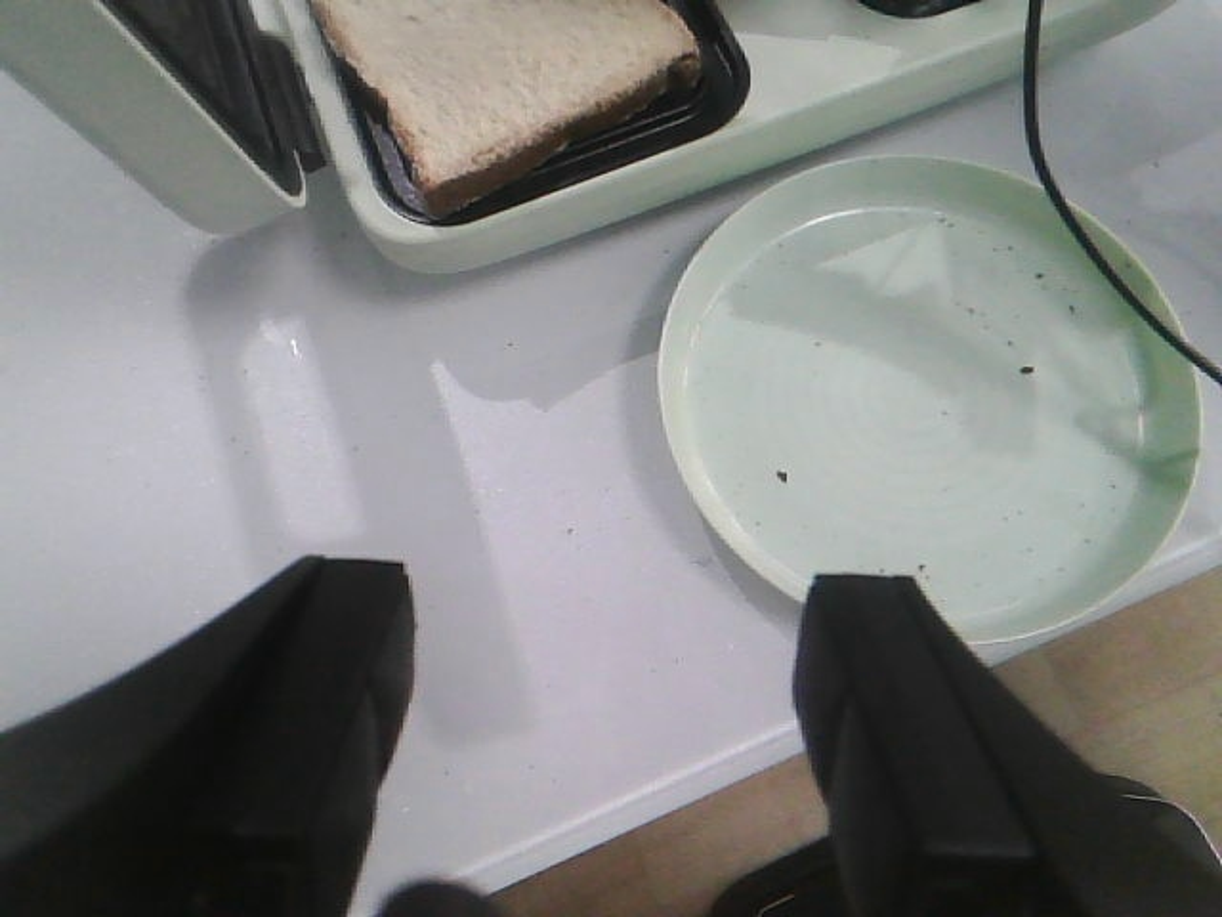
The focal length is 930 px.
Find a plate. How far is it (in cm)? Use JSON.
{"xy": [909, 386], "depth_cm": 34.4}
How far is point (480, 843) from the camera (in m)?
0.300
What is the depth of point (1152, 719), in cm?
103.2
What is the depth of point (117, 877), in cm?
6.7
